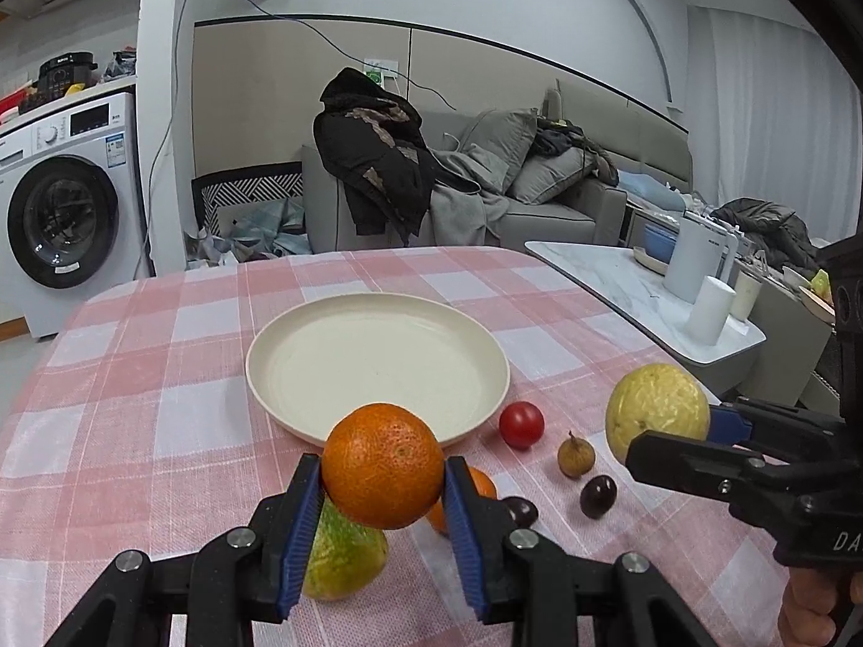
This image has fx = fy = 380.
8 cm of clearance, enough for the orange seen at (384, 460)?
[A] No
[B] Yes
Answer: B
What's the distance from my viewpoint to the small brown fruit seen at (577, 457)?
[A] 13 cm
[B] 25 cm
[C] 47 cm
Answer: B
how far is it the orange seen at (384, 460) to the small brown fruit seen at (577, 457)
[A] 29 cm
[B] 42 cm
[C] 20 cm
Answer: C
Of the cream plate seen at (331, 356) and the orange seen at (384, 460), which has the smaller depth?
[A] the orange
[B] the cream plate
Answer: A
